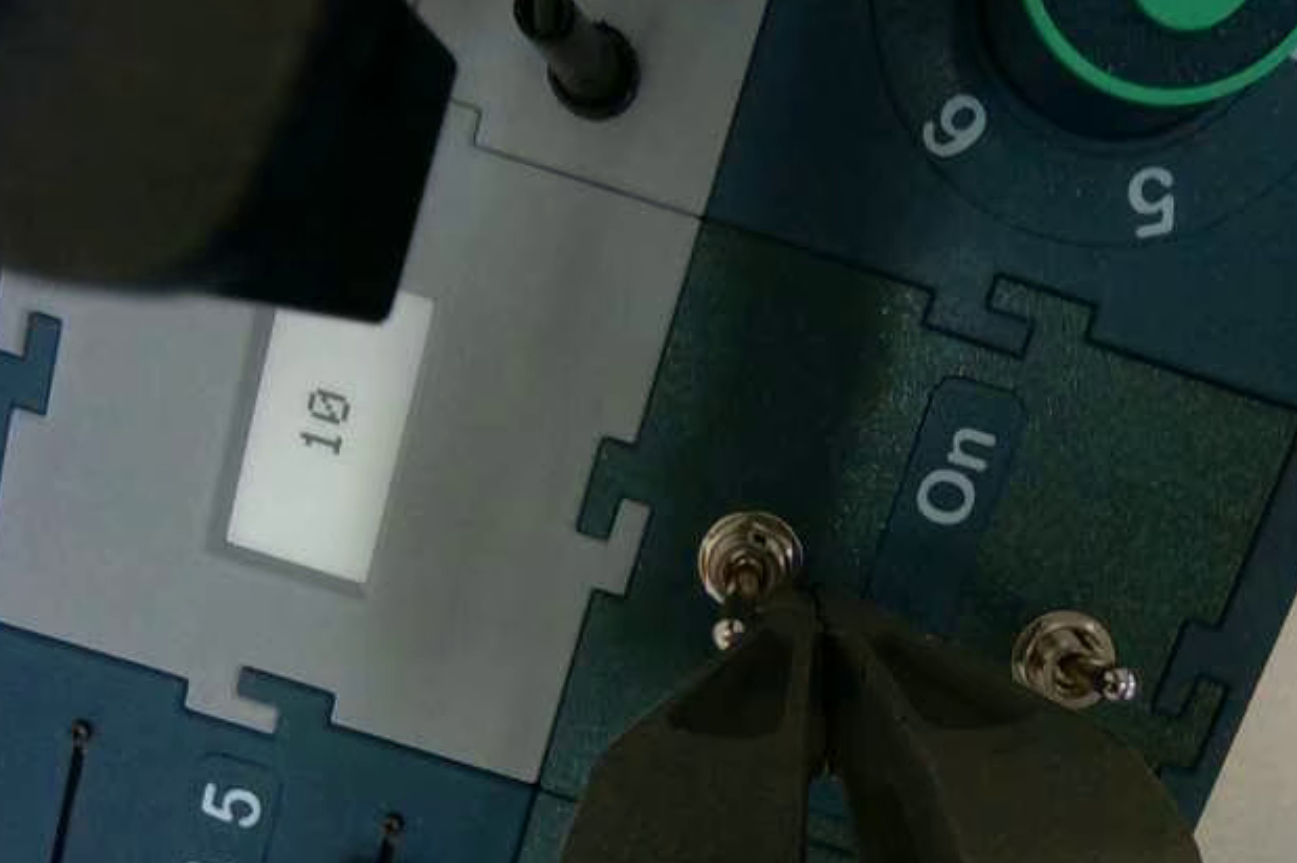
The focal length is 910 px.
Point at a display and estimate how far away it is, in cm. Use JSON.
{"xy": [327, 440], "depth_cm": 14.7}
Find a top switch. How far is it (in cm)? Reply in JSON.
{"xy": [746, 560], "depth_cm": 14.7}
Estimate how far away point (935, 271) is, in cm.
14.0
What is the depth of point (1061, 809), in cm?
7.4
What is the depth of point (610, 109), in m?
0.14
